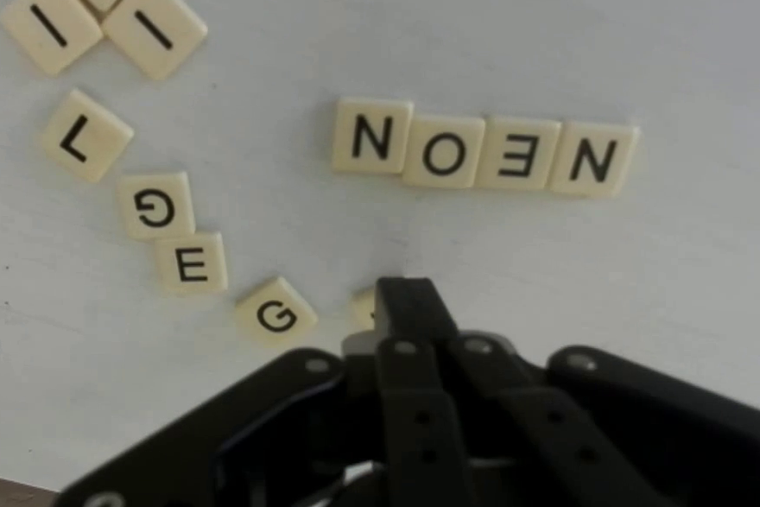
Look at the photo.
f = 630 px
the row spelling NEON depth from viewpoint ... 162 mm.
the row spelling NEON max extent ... 76 mm.
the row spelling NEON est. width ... 18 mm.
